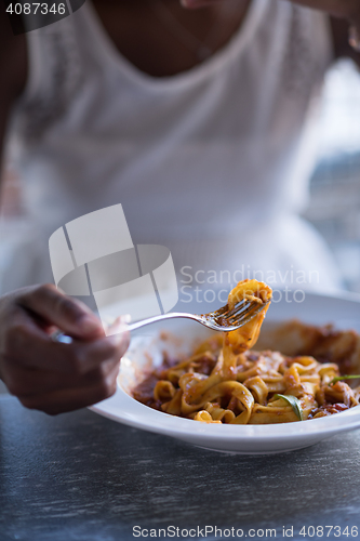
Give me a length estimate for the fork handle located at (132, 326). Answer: approx. 11.5 cm
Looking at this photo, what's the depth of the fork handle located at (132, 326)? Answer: approx. 59.7 cm
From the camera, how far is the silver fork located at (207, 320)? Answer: approx. 67.2 cm
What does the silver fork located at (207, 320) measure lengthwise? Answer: approx. 20.7 cm
